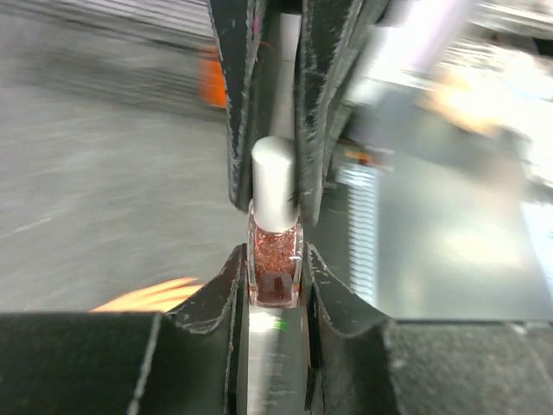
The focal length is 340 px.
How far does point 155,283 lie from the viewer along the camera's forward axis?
0.454 m

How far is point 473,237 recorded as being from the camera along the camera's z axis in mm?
597

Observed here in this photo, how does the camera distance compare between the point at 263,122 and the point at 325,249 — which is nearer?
the point at 263,122

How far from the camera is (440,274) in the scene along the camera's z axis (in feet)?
1.787

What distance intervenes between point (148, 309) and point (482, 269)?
0.525m

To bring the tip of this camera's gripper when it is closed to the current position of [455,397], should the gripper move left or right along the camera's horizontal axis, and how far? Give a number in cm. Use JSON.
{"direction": "right", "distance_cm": 1.9}

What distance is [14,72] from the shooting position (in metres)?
0.587

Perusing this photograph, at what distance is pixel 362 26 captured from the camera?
85mm

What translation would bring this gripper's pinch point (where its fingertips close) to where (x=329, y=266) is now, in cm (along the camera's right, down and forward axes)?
(7.5, 7.0, 36.5)

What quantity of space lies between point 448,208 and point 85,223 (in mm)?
603

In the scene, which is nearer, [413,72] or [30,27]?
[30,27]

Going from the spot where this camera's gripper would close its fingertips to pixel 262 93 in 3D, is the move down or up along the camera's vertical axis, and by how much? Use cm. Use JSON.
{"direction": "up", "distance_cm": 5.2}

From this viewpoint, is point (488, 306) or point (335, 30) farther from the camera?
point (488, 306)

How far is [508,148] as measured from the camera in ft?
2.446

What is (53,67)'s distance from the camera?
23.99 inches

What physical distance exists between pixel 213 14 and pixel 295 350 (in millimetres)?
427

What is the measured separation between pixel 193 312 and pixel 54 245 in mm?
468

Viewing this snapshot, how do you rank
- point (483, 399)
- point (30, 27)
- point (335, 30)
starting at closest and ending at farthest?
point (483, 399) < point (335, 30) < point (30, 27)

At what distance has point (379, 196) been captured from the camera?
23.77 inches

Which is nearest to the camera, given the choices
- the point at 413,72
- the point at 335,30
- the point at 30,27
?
the point at 335,30

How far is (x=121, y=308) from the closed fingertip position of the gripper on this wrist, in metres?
0.330

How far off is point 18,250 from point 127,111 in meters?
0.284

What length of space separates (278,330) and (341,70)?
41.4 cm

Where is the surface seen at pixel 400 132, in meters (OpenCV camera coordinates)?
(0.248, -0.157, 0.701)

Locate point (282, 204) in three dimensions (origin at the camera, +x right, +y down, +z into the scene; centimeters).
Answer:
(0.1, -0.1, 11.4)

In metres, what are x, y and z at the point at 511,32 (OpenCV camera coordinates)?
(0.643, -0.492, 0.937)

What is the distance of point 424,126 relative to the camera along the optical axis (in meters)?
0.727
